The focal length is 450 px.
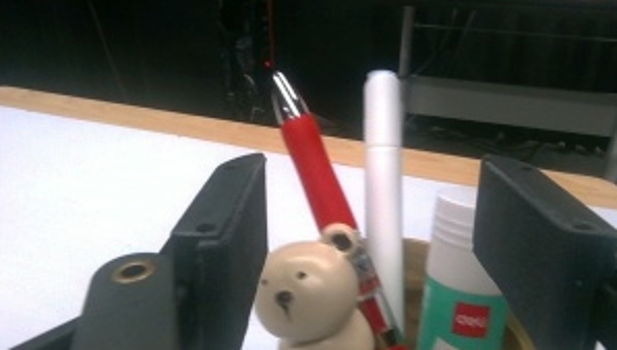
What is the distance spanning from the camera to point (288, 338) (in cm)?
11.1

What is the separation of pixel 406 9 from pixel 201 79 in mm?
754

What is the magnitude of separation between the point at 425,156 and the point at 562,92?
1386mm

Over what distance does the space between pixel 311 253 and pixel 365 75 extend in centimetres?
175.7

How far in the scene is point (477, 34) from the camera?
1861mm

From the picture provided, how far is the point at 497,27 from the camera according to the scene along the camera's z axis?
1.83m

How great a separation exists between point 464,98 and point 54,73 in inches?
53.59

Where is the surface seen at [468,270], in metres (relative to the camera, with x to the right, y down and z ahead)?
(0.047, 0.028, 0.131)

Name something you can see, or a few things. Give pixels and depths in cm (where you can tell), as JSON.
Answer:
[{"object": "red pen", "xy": [319, 181]}, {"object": "glue stick", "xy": [458, 319], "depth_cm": 13.3}, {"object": "white pen", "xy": [384, 181], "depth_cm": 14.9}]

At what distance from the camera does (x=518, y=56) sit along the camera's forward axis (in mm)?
1854

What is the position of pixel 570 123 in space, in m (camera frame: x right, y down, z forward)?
(0.933, -0.184, 1.558)

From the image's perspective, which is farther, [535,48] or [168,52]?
[535,48]

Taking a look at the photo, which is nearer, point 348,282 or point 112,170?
point 348,282

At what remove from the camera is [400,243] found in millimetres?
146

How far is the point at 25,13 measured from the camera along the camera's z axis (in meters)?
1.21

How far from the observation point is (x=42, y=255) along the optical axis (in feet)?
0.91

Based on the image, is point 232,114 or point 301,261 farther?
point 232,114

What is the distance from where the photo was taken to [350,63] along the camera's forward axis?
1.83 meters
